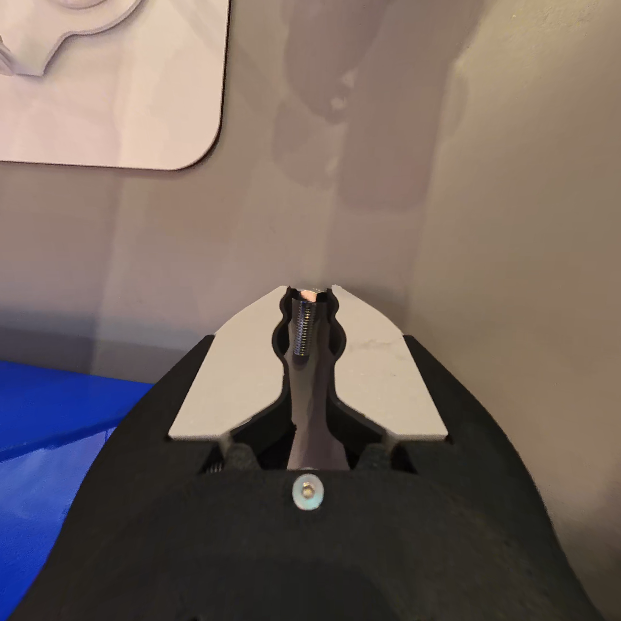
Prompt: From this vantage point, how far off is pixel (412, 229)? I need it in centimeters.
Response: approx. 14.3 cm

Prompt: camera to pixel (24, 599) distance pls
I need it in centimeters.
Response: approx. 4.0 cm

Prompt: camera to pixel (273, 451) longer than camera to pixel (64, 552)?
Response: yes

